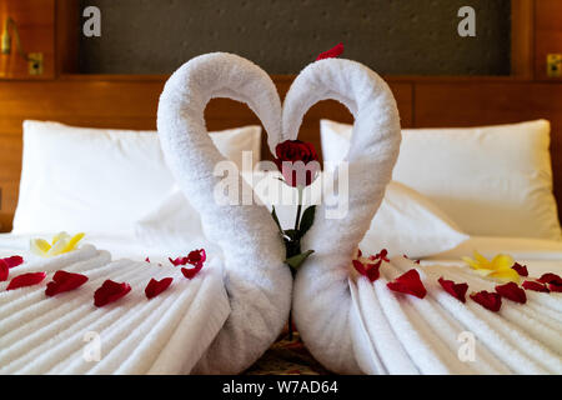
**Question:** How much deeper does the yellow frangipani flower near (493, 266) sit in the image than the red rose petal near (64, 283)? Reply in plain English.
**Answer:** The yellow frangipani flower near (493, 266) sits 184 millimetres further back.

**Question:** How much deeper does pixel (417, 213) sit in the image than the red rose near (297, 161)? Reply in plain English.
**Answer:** Pixel (417, 213) sits 626 millimetres further back.

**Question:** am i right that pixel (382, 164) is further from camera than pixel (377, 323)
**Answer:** Yes

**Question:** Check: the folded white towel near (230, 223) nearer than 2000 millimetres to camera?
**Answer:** Yes

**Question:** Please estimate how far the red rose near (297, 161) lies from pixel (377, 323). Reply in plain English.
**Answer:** Approximately 228 millimetres.

